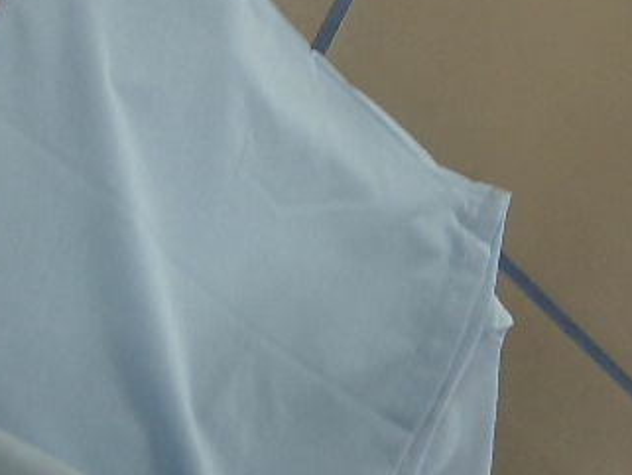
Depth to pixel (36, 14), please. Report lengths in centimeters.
39.2 centimeters
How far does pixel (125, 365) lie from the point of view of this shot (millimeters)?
409 millimeters
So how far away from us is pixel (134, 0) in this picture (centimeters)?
42.6 centimeters
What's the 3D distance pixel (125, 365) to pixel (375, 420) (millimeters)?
156 millimeters
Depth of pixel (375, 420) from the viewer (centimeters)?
50.4 centimeters
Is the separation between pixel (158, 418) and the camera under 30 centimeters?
no
